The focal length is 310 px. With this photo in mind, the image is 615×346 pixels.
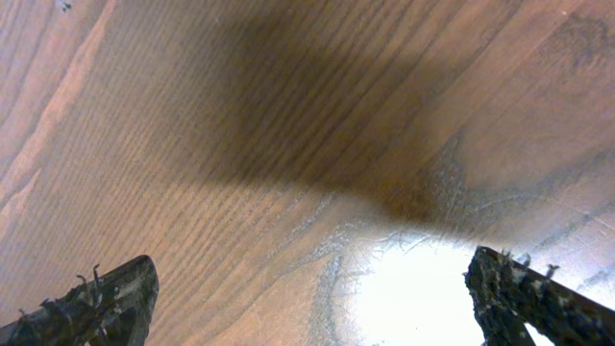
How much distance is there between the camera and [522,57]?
0.119 metres

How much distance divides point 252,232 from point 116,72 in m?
0.124

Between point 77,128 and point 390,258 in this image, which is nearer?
point 390,258

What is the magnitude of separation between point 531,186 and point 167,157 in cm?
17.6

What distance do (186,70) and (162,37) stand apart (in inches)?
0.96

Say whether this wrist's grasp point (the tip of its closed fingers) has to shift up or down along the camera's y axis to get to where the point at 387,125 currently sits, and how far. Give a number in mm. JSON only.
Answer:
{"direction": "up", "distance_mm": 55}

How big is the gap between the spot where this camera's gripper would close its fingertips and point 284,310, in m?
0.077

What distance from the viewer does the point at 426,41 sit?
129 millimetres

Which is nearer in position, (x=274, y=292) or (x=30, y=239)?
(x=274, y=292)

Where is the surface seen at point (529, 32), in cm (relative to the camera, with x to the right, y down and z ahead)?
(8.6, -5.3, 11.7)

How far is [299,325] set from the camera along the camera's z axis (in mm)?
159

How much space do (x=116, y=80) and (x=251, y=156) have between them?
0.098 meters

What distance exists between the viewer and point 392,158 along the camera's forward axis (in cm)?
13.7

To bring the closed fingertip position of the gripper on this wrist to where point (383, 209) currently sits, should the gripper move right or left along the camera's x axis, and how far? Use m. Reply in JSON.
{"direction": "right", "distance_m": 0.036}

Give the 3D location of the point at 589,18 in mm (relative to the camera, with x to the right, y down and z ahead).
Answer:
(102, -55, 111)

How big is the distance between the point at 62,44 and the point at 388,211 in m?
0.219

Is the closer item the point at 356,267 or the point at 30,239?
the point at 356,267

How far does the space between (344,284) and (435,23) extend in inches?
4.82

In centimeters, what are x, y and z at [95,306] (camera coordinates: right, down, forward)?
(-4.8, 3.1, 7.1)

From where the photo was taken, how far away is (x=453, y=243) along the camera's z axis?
0.435 ft

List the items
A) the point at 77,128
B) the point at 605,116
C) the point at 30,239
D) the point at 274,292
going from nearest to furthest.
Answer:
the point at 605,116 → the point at 274,292 → the point at 77,128 → the point at 30,239

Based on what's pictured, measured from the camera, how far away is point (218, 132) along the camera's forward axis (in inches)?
6.45

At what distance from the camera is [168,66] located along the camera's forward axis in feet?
0.557

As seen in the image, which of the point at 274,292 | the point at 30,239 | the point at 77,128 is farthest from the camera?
the point at 30,239

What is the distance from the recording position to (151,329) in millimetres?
192

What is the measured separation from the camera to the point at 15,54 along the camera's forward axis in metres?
0.207

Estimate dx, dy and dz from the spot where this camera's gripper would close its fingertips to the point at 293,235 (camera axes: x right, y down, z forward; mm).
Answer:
(-5, -3, 61)
